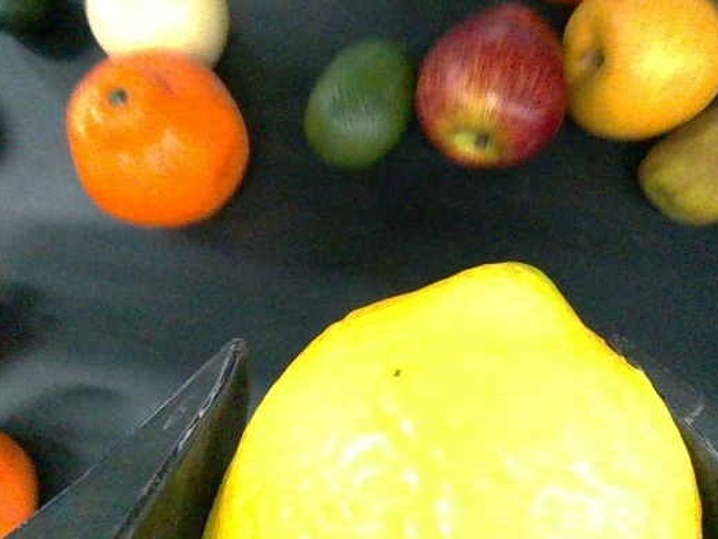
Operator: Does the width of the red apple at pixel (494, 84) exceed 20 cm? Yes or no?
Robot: no
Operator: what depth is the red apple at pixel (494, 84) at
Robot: 28.1 cm or so.
